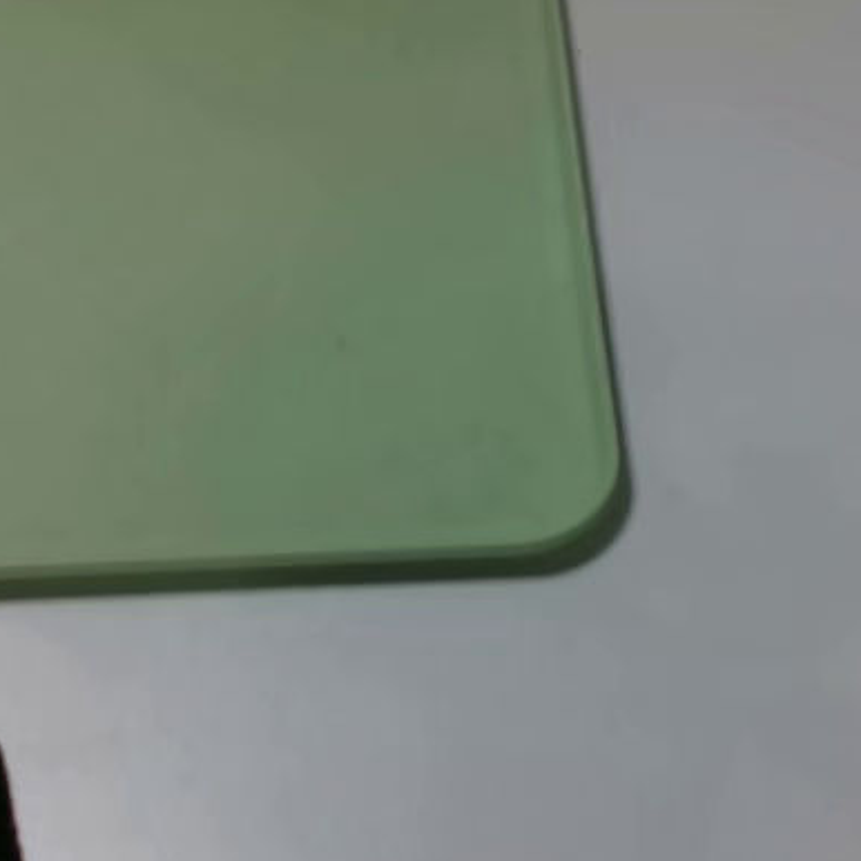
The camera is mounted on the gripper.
Prompt: how far are the fingertips from the green tray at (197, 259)? Use a full sentence.
Response: Distance from the claw tips to the green tray is estimated at 36.4 cm.

